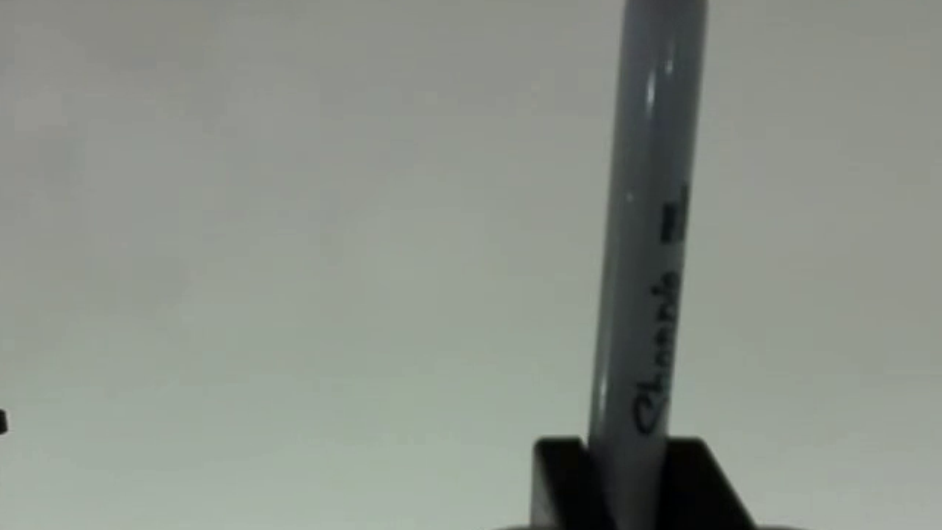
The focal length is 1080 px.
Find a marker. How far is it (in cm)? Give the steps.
Position in the image: (652, 181)
Opposite edges: (605, 242), (684, 249)
Size in the image = sqrt((684 - 605)**2 + (249 - 242)**2) = 79 px
Real size ~ 1.1 cm
Distance = focal length * real size / size in the image = 1080 * 1.1 / 79 = 15.0 cm
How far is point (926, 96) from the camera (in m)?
1.008
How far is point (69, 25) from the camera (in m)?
0.959
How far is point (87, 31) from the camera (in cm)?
96.2
